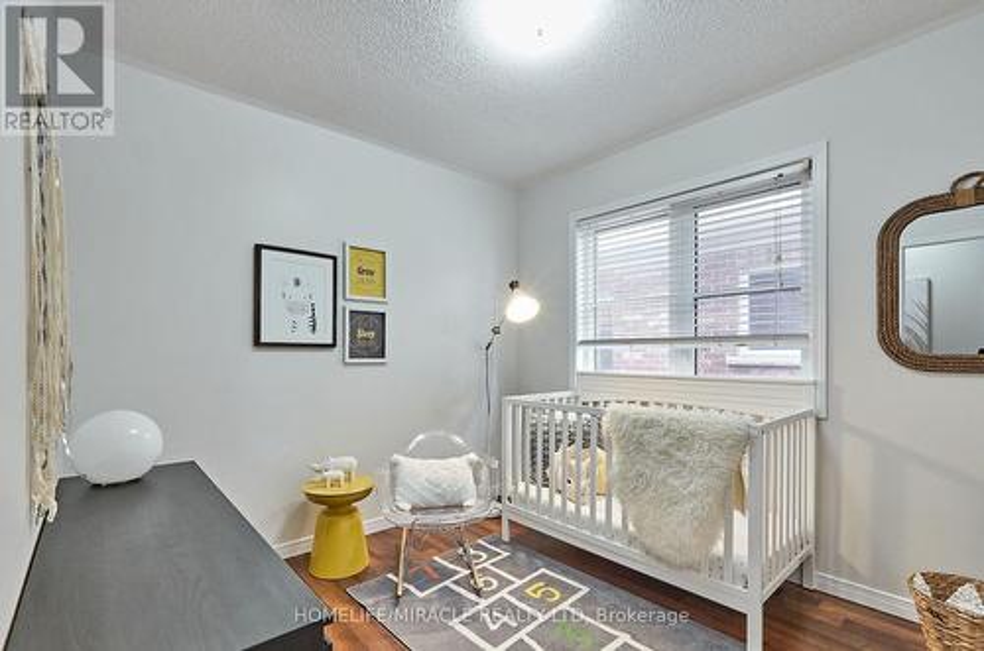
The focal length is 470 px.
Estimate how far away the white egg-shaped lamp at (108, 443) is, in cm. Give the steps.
Edges: (64, 447), (163, 447)
Physical size ≈ 35.8 cm
Size in pixels = 163 − 64 = 99 px
Depth = focal length × physical size / size in pixels = 470 × 35.8 / 99 = 170.0 cm
